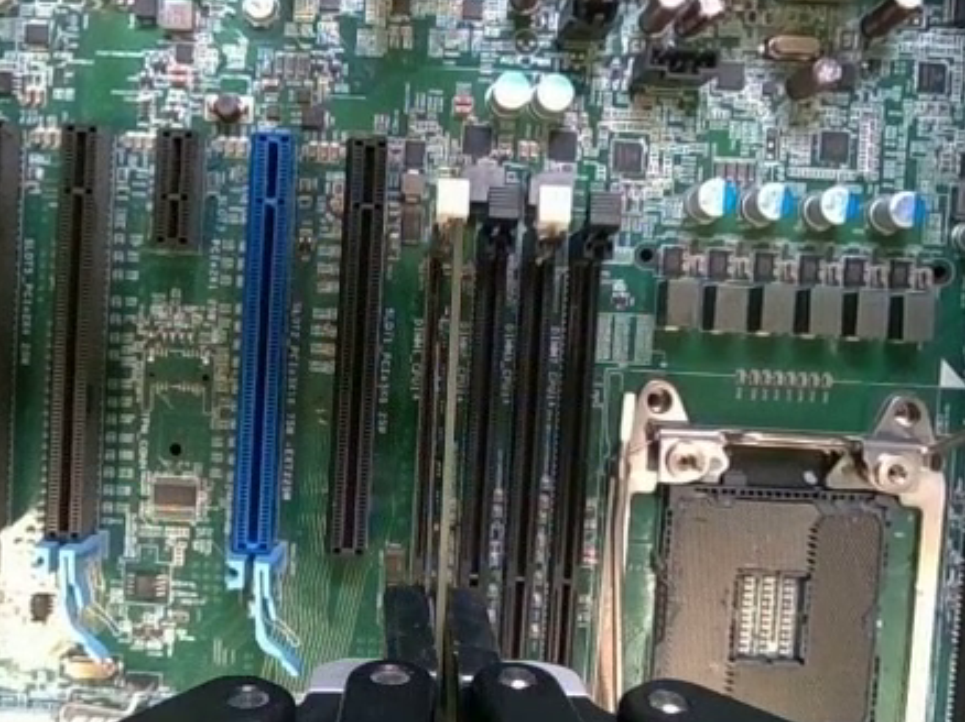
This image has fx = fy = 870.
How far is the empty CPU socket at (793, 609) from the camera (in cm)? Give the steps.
Real span: about 4.9 cm
Opposite edges: (660, 600), (878, 616)
Span in pixels = sqrt((878 - 660)^2 + (616 - 600)^2) = 219 px
Distance = focal length * real span / span in pixels = 870 * 4.9 / 219 = 19.5 cm
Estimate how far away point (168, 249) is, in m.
0.191
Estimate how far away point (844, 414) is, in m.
0.193
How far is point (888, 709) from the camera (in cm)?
19.4
